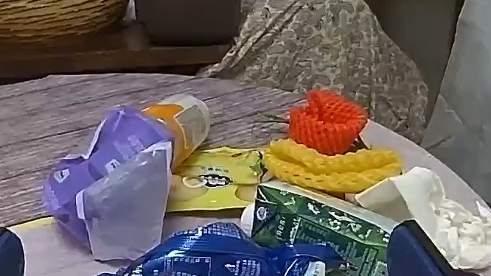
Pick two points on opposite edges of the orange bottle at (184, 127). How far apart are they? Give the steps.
Actual size ≈ 5.3 cm
Edges: (169, 99), (196, 148)
Apparent size = √((196 − 169)² + (148 − 99)²) = 56 px
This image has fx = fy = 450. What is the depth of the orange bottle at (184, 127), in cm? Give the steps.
Depth = focal length × actual size / apparent size = 450 × 5.3 / 56 = 42.6 cm
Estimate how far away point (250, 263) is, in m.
0.24
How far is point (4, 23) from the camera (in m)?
0.92
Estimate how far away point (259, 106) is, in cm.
61.1
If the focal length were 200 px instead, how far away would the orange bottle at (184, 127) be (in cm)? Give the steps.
Depth = focal length × actual size / apparent size = 200 × 5.3 / 56 = 18.9 cm
